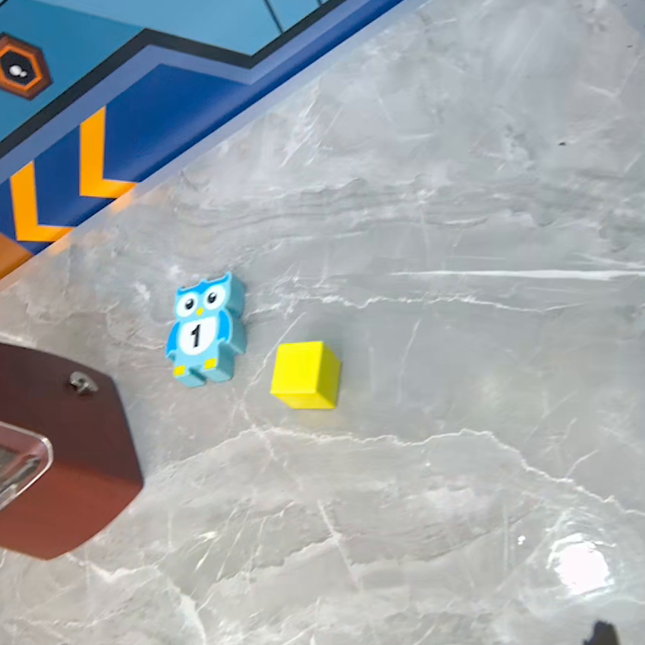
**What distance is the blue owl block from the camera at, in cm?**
34.3 cm

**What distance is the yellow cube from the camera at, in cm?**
28.8 cm

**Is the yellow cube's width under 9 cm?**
Yes

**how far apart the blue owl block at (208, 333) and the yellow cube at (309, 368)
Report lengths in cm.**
9.2 cm

